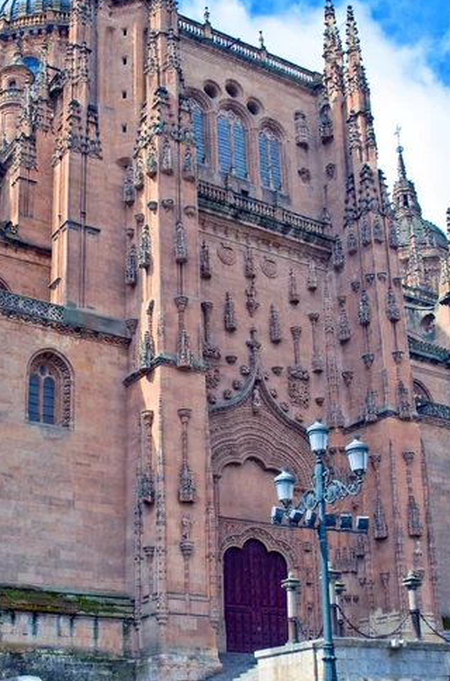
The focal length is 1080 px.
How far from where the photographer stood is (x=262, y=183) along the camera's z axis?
43608mm

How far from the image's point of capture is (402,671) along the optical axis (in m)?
26.4

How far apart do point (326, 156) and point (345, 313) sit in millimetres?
7565

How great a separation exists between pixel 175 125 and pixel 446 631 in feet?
68.1

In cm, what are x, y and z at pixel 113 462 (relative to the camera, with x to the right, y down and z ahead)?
(-351, 384, 3396)

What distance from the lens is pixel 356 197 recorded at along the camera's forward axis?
1693 inches

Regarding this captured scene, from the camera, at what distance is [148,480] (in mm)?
32555

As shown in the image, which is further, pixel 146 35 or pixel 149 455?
pixel 146 35

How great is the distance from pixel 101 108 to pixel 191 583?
686 inches

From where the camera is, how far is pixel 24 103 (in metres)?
46.9

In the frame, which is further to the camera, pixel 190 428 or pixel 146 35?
pixel 146 35

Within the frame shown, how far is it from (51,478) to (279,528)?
351 inches

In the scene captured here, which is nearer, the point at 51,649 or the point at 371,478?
the point at 51,649

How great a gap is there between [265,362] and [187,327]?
5.01 m

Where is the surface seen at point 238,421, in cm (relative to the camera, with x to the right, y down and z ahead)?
(46, 282, 3738)

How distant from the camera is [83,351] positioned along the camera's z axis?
114 ft

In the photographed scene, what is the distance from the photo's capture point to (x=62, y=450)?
3286 centimetres

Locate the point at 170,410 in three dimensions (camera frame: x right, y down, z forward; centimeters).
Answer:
(-168, 217, 3344)

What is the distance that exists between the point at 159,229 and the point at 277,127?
11.6 metres

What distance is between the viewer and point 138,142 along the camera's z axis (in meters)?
38.2

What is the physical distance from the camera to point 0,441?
3142 centimetres
